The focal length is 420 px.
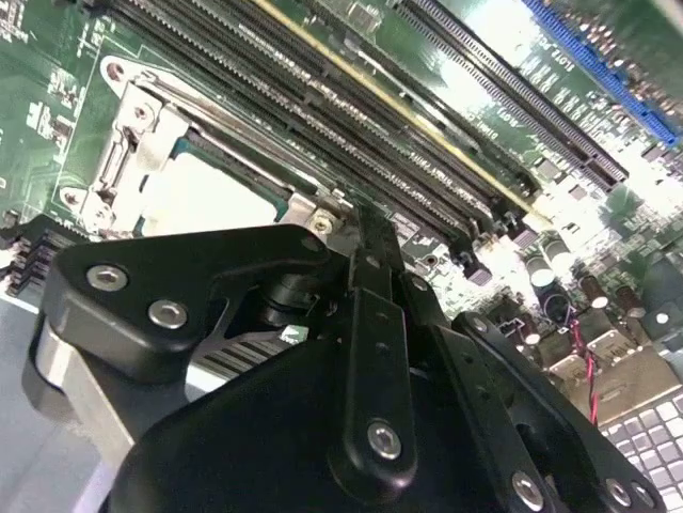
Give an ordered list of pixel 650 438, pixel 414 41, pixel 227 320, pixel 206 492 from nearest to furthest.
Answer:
pixel 206 492 → pixel 227 320 → pixel 414 41 → pixel 650 438

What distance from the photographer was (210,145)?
0.462 ft

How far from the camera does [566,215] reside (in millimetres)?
151

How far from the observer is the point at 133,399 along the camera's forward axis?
2.62 inches

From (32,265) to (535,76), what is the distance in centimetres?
20.3

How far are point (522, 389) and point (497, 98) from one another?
8.3 centimetres

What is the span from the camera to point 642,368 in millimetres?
160

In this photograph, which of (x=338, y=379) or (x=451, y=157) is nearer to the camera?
(x=338, y=379)

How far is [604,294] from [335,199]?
0.11 meters

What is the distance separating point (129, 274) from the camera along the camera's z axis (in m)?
0.07

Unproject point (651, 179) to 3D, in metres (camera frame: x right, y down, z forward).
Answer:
(0.105, -0.025, 0.141)

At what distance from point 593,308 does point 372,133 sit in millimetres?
113

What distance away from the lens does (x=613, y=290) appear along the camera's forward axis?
0.549 ft

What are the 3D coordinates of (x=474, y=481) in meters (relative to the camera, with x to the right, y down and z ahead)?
(0.022, 0.036, 0.067)

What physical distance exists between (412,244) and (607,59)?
8.3cm

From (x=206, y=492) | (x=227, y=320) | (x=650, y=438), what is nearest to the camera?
(x=206, y=492)

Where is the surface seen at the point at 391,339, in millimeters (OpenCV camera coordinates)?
(11, 18, 87)

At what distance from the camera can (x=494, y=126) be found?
134mm

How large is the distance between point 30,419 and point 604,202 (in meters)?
0.23

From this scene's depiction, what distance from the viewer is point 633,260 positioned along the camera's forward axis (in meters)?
0.16

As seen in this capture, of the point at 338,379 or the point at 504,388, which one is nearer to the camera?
the point at 338,379

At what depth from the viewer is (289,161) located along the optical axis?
0.14 metres
